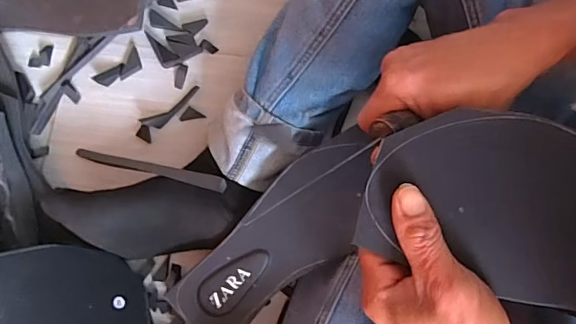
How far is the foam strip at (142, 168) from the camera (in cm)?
48.4
